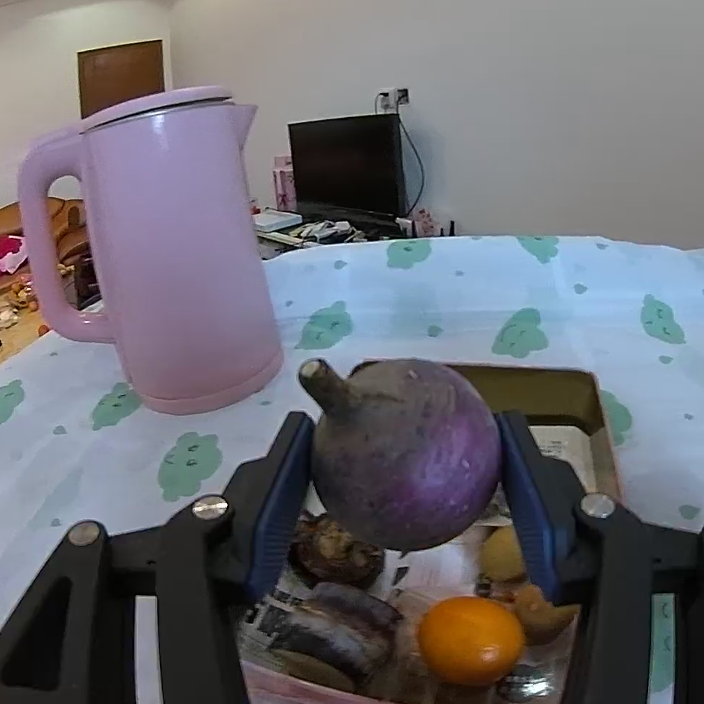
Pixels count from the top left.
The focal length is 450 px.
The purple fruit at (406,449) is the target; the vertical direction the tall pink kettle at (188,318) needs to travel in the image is down.
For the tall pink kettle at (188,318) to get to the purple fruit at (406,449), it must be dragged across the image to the right.
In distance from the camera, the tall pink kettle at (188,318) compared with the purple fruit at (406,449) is farther.
